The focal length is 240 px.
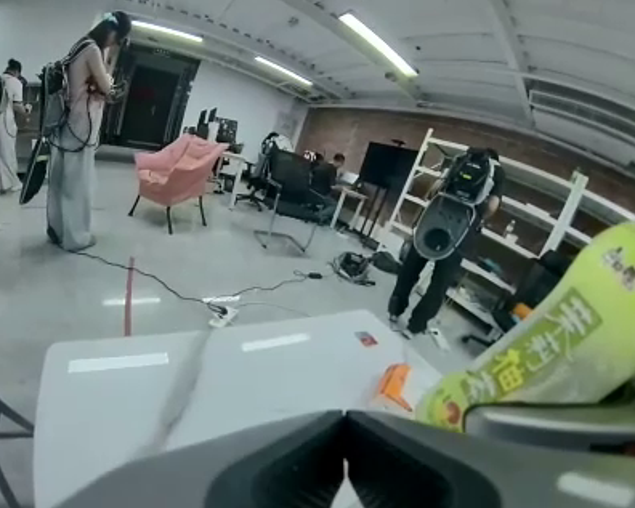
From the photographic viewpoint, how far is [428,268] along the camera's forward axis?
2604 mm

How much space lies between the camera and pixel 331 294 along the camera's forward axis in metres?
1.937

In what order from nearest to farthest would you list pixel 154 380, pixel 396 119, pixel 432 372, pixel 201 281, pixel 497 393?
1. pixel 497 393
2. pixel 154 380
3. pixel 432 372
4. pixel 201 281
5. pixel 396 119

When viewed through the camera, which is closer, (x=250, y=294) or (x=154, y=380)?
(x=154, y=380)

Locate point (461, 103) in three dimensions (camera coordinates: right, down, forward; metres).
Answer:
(2.180, -2.478, 3.212)

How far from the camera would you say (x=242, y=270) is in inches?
72.77

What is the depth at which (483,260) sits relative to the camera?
238.0 centimetres

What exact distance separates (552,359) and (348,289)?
82.14 inches

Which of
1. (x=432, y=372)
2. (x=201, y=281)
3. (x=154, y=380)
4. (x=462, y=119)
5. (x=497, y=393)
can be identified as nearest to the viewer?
(x=497, y=393)

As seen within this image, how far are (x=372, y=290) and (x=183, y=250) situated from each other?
171.6 cm

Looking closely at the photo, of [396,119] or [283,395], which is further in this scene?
[396,119]

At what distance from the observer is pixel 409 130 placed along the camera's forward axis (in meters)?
3.929

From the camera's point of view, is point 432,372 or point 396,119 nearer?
point 432,372

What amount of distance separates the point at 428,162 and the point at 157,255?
375.6cm

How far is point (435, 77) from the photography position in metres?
2.956

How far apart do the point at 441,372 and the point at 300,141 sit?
6325mm

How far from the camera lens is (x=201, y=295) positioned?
4.534 ft

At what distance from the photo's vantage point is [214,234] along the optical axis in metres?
2.308

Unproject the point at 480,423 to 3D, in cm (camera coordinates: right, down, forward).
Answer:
(8.4, 8.6, 8.9)

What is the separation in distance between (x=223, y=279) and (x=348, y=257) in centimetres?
142.7

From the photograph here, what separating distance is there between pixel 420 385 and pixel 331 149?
18.463 ft

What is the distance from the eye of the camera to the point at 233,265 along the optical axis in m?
1.867

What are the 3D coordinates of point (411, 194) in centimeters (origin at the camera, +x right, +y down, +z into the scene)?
(148.3, -98.5, 370.9)
